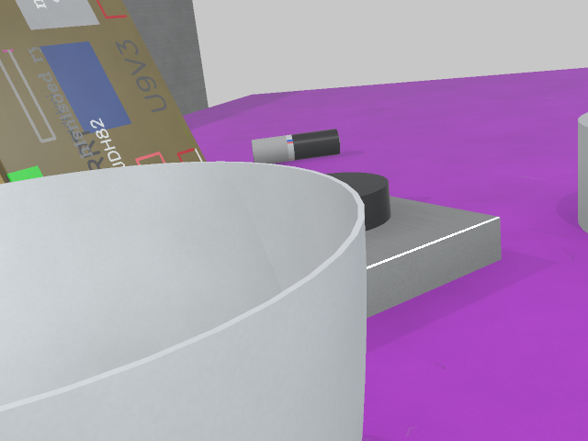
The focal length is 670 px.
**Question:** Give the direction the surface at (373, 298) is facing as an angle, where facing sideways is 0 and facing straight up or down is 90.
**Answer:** 0 deg.

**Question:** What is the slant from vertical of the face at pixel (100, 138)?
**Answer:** 26 deg.

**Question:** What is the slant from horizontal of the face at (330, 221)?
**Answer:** 86 deg.

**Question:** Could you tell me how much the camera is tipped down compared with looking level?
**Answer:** 16 deg.

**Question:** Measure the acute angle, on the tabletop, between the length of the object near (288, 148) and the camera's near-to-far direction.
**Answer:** 86 deg.

